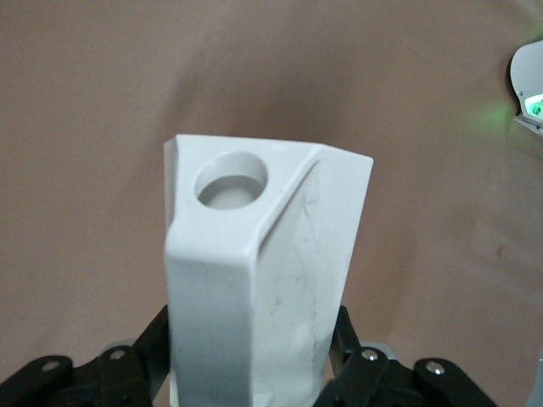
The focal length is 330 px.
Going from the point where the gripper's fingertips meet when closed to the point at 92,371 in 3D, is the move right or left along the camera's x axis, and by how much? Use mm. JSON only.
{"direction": "left", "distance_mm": 50}

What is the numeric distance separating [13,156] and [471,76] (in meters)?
0.797

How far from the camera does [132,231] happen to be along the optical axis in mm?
466

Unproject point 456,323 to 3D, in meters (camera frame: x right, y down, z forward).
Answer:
(0.334, 0.214, 0.599)

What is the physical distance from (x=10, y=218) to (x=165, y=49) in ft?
1.044

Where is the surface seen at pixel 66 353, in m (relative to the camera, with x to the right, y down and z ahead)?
(-0.276, 0.194, 0.433)

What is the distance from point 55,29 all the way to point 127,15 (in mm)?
99

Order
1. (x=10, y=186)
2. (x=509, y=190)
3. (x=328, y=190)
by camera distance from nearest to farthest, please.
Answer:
1. (x=328, y=190)
2. (x=10, y=186)
3. (x=509, y=190)

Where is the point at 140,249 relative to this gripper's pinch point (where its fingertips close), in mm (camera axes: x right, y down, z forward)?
(-180, -2, 302)

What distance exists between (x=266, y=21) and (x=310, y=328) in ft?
1.771

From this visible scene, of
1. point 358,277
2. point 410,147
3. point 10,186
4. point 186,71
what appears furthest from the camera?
point 410,147

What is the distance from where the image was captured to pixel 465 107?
25.32 inches

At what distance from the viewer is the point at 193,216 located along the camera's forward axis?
4.07 inches

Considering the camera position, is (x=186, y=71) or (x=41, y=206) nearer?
(x=41, y=206)

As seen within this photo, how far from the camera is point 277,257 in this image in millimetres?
125

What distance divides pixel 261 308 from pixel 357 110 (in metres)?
0.515

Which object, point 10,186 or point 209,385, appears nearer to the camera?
point 209,385

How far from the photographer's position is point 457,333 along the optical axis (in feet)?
1.965

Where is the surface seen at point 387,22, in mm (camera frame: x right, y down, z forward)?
(211, -344, 608)

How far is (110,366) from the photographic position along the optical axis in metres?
0.104

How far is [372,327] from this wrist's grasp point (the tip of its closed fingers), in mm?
452

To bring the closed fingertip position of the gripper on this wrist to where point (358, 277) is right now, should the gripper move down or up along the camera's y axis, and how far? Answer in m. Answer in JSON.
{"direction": "down", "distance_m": 0.057}

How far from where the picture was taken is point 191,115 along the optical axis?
1.633 ft

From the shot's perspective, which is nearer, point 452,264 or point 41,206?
point 41,206

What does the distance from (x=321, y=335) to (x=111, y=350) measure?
0.275ft

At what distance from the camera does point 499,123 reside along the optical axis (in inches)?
26.15

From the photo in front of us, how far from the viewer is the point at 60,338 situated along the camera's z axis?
43.2cm
